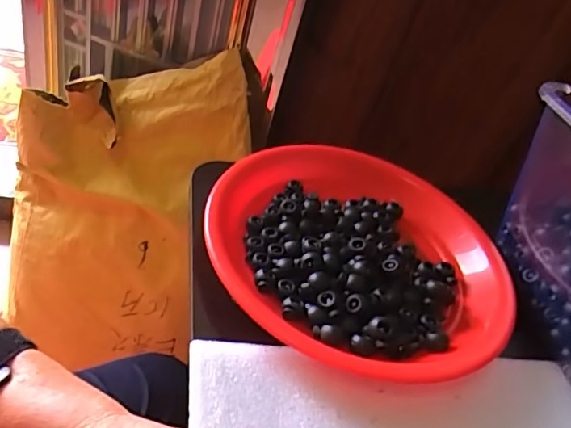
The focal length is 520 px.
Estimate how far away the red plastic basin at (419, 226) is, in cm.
40.8
